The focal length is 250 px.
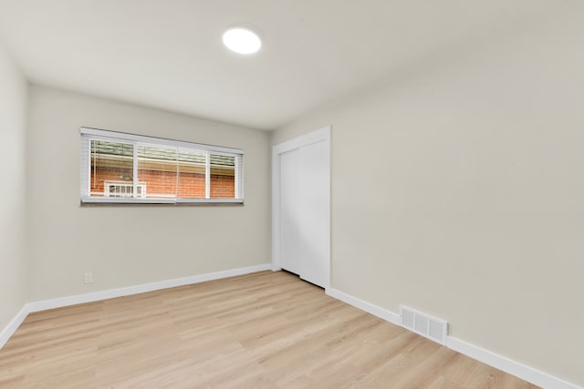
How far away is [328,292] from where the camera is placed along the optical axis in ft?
10.5

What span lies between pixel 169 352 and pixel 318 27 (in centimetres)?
270

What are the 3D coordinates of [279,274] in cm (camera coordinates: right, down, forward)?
(-20, 131, 409)

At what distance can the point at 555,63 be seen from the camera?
1.61 metres

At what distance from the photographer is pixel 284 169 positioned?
13.7 feet

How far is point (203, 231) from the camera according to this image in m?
3.72

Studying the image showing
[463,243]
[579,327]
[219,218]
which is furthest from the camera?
[219,218]

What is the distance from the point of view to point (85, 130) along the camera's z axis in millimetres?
2887

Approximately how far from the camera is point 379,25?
1.78 meters

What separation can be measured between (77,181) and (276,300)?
105 inches

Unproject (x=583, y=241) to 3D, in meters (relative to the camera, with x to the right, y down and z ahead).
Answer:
(1.75, 0.28, 1.51)

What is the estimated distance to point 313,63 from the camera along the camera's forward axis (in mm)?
2279

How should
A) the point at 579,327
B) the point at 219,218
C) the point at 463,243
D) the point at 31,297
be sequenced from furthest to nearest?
1. the point at 219,218
2. the point at 31,297
3. the point at 463,243
4. the point at 579,327

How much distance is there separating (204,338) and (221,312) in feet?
1.63

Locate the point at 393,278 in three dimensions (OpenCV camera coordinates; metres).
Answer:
(1.01, 0.83, 2.49)

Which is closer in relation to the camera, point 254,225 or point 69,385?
point 69,385

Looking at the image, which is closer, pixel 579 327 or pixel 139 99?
pixel 579 327

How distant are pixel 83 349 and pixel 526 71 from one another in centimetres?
387

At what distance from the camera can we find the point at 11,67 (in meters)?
2.18

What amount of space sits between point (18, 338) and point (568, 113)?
4.45 meters

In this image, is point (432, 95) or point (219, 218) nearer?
point (432, 95)

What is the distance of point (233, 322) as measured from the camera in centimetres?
246

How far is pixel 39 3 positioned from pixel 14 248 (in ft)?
6.79
